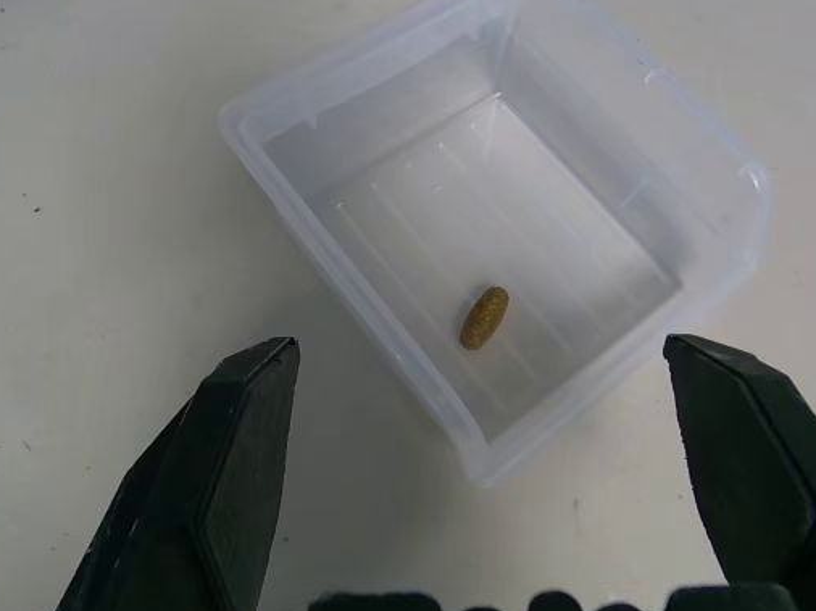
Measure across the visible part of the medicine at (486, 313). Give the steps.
Real size: about 2.1 cm
Endpoints: (464, 348), (503, 289)
Size in the image = sqrt((503 - 464)^2 + (348 - 289)^2) = 71 px
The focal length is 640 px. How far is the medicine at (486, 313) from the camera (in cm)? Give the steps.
Distance from the camera = focal length * real size / size in the image = 640 * 2.1 / 71 = 18.9 cm
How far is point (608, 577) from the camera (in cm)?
16.4
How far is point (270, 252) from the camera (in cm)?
19.5
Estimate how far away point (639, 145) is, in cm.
20.0
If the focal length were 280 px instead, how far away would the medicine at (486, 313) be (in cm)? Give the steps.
Distance from the camera = focal length * real size / size in the image = 280 * 2.1 / 71 = 8.3 cm
